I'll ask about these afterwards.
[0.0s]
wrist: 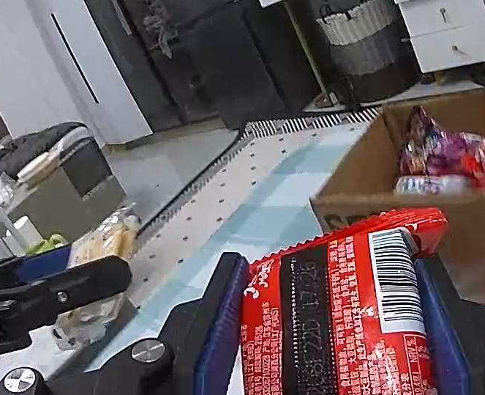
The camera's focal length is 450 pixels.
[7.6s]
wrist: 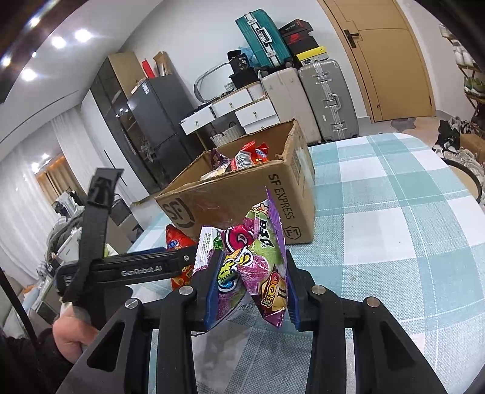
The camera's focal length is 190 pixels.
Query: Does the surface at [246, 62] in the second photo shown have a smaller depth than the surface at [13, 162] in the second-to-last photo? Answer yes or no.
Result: yes
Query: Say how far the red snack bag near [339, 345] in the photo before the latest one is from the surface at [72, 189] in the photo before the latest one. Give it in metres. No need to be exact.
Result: 1.6 meters
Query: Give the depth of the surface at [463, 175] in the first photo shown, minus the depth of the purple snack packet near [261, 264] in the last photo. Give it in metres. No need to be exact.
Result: 0.2 meters
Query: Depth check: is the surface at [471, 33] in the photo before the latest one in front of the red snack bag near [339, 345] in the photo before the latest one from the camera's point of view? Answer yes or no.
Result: no
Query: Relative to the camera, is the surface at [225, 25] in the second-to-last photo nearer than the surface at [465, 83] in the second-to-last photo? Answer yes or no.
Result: no
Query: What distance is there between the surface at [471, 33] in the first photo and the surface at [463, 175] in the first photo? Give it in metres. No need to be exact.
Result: 1.5 meters
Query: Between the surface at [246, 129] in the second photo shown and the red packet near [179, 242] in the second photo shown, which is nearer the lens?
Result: the red packet near [179, 242] in the second photo shown
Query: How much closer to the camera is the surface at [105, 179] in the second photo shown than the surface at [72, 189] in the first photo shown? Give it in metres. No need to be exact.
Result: 1.4 meters
